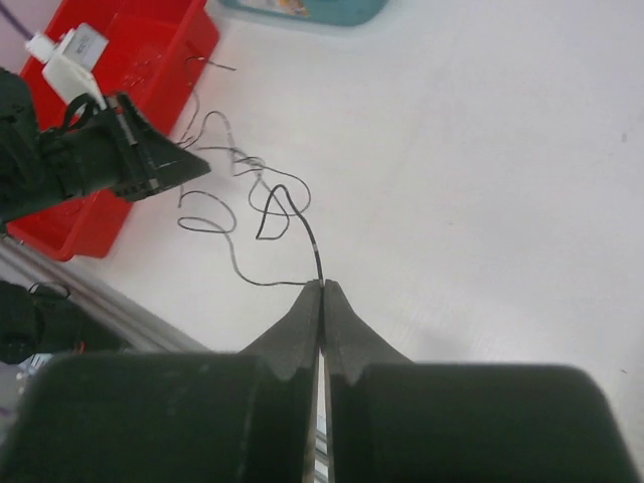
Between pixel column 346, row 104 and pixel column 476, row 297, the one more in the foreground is pixel column 476, row 297.
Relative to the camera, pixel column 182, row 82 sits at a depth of fifty-nine centimetres.
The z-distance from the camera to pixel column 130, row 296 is fifty-six centimetres.
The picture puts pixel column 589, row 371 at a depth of thirty-seven centimetres.
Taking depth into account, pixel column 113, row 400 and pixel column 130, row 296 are fifty-nine centimetres apart.
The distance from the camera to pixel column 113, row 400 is three centimetres.
